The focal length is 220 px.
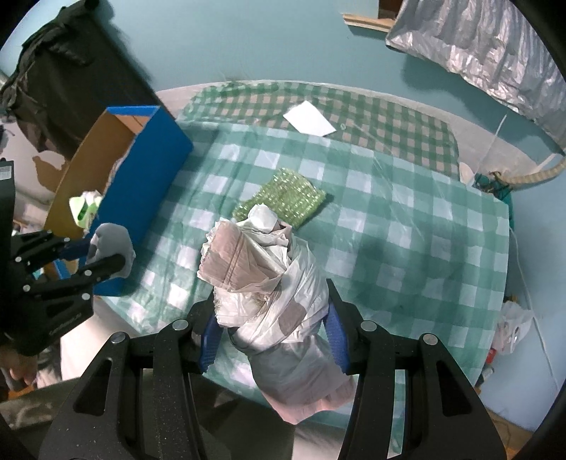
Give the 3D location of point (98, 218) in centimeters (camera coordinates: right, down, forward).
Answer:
(-23.6, -1.5, 22.2)

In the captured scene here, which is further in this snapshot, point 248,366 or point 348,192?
point 348,192

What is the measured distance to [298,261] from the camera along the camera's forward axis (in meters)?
0.10

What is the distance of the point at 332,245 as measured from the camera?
0.878 ft

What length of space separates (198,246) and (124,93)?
1056 millimetres

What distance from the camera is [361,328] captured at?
0.07 metres

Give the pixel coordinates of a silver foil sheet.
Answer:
[477, 45]

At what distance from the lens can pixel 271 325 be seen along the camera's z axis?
0.09 m

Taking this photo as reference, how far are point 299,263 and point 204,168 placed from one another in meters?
0.29

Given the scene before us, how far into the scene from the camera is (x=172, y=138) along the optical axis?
0.988 ft

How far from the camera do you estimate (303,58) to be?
0.62 meters

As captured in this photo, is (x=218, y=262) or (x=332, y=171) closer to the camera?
(x=218, y=262)

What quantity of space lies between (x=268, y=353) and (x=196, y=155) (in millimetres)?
346

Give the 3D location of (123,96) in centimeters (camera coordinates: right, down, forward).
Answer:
(-75.9, -66.6, 74.7)

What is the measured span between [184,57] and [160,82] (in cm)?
27.8

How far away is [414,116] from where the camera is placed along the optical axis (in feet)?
2.07

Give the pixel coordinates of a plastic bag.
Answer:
[513,326]

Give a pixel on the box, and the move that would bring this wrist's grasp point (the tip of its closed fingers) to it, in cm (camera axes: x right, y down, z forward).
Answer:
(149, 169), offset (-19.1, -12.7, 15.5)

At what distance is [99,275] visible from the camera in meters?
0.14

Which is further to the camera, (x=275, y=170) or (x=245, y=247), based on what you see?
(x=275, y=170)

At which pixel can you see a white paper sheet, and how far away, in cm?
(310, 119), 71.3 cm
